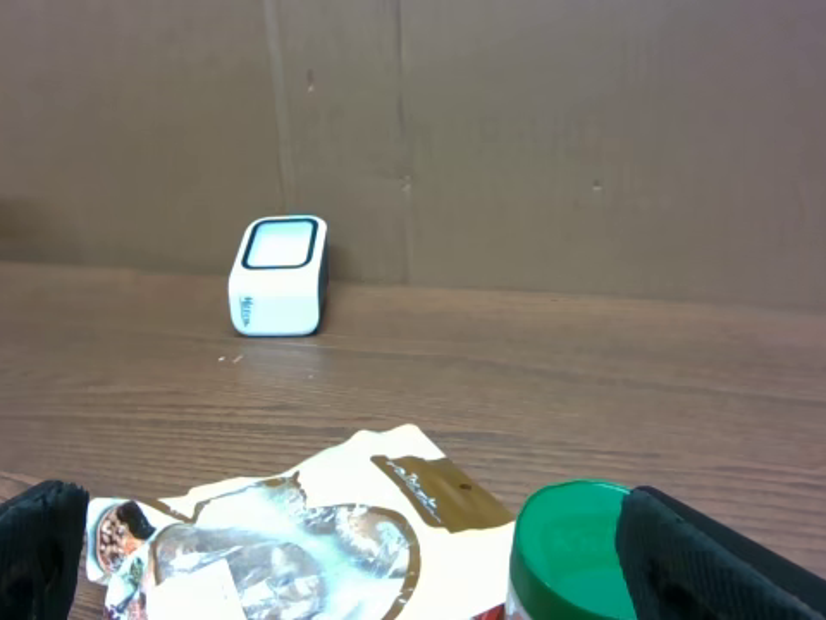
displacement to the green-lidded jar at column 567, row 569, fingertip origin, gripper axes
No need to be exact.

right 8 centimetres, down 10 centimetres, forward 7 centimetres

